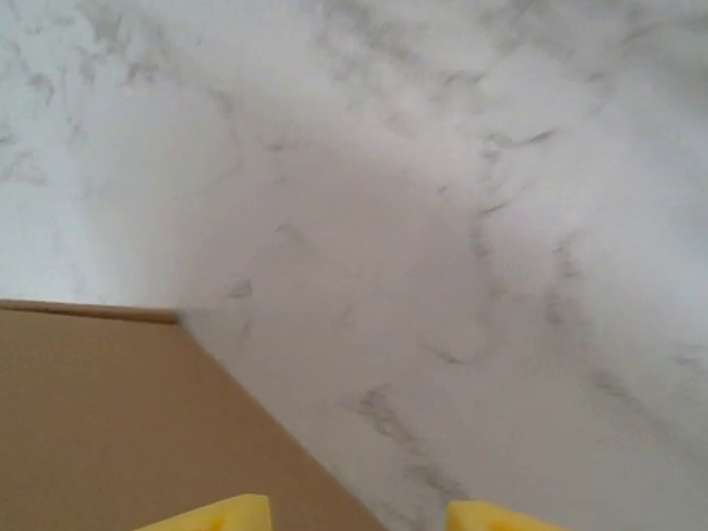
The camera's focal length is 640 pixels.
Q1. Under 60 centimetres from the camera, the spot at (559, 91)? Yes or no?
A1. Yes

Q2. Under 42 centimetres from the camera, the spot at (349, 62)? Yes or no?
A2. Yes

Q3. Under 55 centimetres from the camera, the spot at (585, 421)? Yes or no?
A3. Yes

